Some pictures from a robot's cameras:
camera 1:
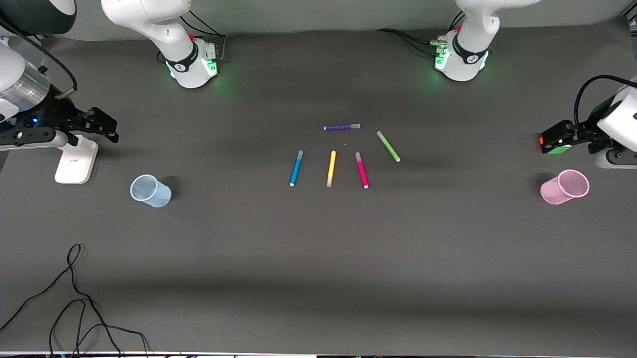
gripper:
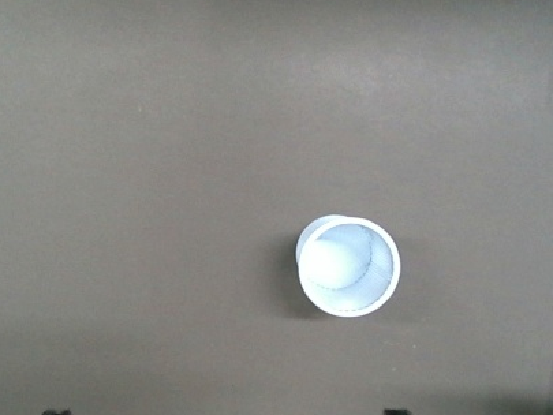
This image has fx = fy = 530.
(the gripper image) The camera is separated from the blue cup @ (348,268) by 22 in.
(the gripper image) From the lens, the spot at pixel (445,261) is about 23 in away.
